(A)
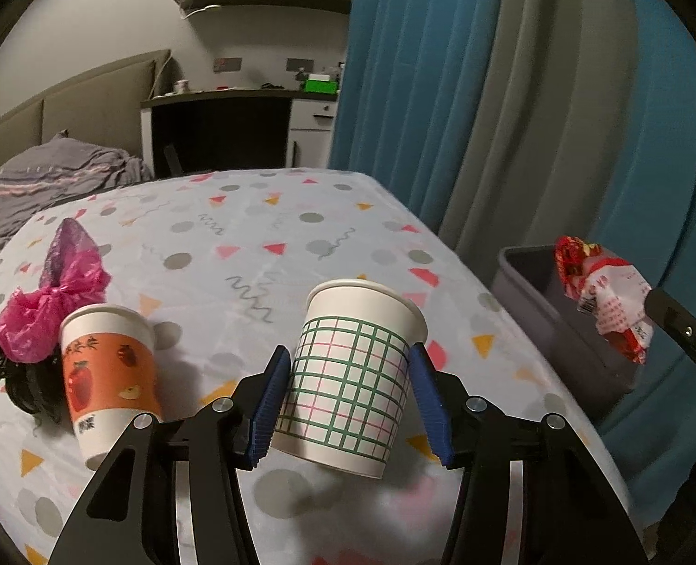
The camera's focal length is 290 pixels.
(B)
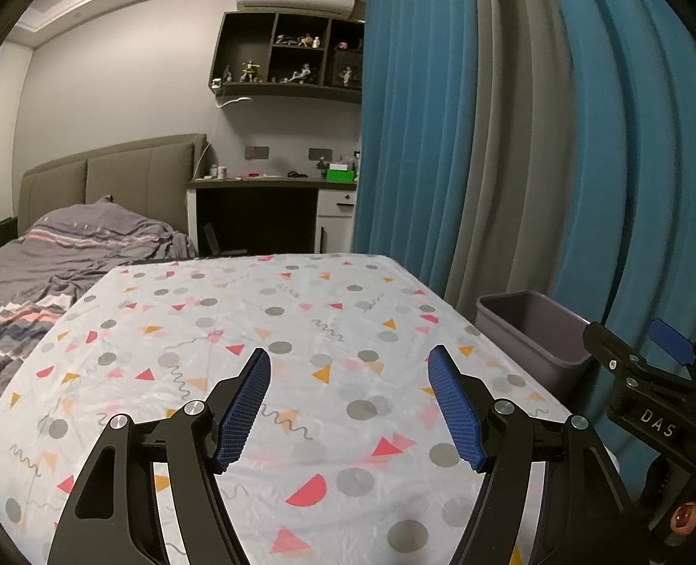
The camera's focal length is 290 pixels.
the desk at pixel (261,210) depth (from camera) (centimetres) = 160.6
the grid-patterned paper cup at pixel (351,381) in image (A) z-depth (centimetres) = 10.3
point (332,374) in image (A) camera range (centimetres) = 10.5
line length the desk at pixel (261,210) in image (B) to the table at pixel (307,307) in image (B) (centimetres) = 130.1
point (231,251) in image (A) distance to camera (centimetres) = 28.9
